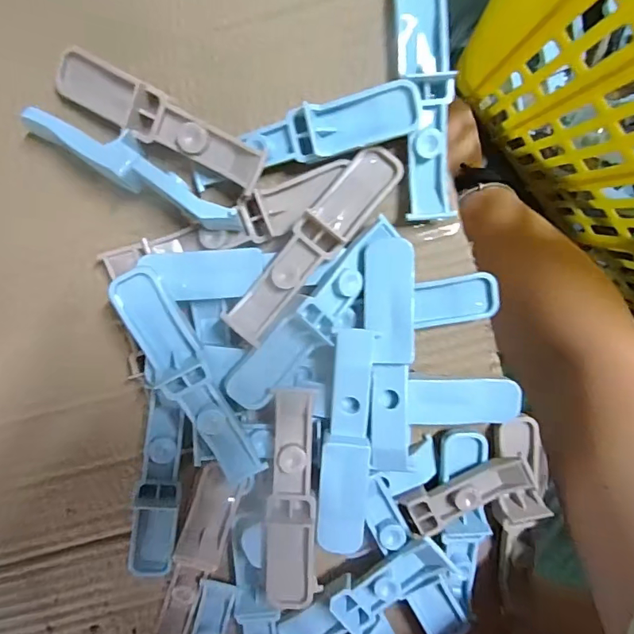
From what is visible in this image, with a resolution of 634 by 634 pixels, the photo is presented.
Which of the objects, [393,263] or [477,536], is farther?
[477,536]

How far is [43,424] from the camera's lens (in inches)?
8.73

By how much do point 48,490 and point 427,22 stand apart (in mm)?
277

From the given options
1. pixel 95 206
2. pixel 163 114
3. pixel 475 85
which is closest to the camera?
pixel 163 114

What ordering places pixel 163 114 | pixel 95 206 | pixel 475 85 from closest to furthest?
pixel 163 114, pixel 95 206, pixel 475 85

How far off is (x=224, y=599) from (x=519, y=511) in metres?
0.148

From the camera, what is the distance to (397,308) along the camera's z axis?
193 millimetres

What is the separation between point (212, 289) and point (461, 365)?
0.396 feet

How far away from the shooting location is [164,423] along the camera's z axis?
0.701 feet

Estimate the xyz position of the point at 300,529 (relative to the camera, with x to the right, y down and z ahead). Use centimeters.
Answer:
(-0.7, 9.5, 20.7)

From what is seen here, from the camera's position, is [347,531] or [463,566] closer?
[347,531]

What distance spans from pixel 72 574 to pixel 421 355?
20.8 centimetres

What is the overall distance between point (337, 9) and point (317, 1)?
11mm

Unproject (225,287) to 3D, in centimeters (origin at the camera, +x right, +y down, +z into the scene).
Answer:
(-3.9, -1.3, 19.9)

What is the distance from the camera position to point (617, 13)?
9.73 inches

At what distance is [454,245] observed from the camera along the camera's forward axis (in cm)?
21.3

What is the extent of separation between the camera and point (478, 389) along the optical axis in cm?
20.9

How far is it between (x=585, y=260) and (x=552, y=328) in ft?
0.198

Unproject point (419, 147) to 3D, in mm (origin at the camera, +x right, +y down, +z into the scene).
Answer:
(43, -71, 194)

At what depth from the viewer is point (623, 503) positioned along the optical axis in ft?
0.626

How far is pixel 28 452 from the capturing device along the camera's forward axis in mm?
224

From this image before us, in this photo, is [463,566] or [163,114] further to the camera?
[463,566]

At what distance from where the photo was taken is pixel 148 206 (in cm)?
21.3
